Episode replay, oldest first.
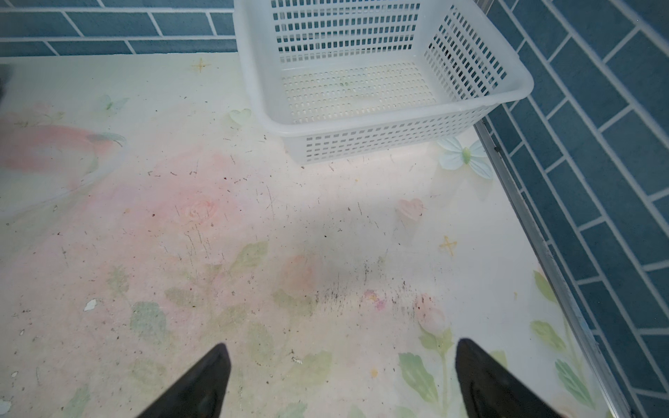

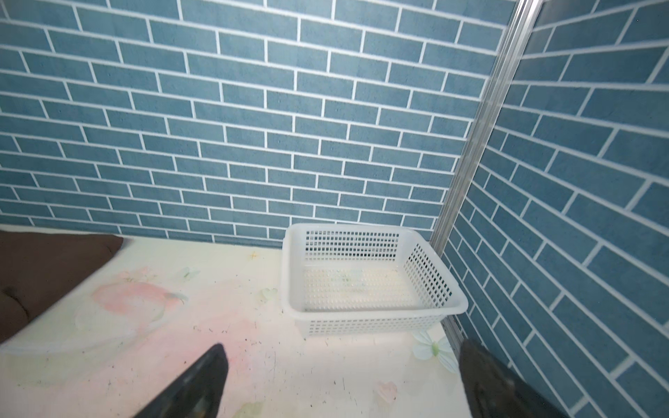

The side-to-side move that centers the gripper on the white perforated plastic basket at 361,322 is 4.2 cm to the right.
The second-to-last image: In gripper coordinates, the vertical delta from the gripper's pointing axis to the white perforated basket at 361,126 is 5.7 cm up.
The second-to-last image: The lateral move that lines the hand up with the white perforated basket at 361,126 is 2.6 cm to the right.
